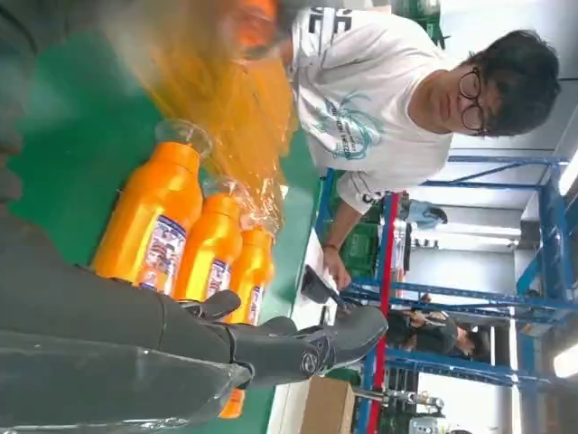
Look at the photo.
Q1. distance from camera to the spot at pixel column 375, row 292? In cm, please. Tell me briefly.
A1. The spot at pixel column 375, row 292 appears at a camera distance of 280.6 cm.

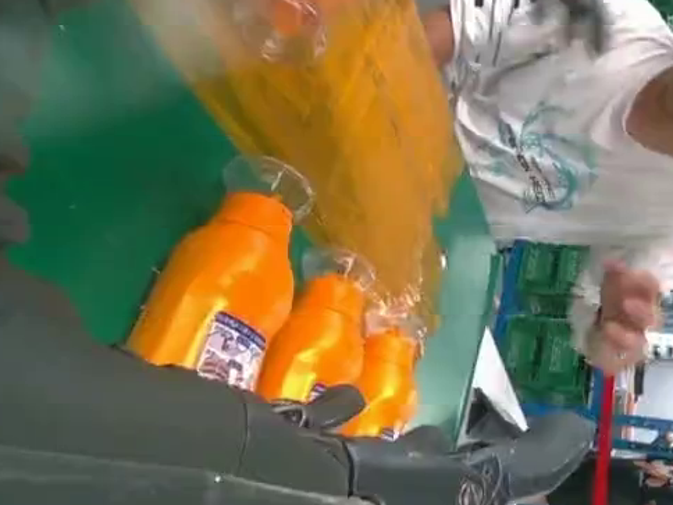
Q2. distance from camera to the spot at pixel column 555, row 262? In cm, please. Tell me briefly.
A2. The spot at pixel column 555, row 262 appears at a camera distance of 301.6 cm.

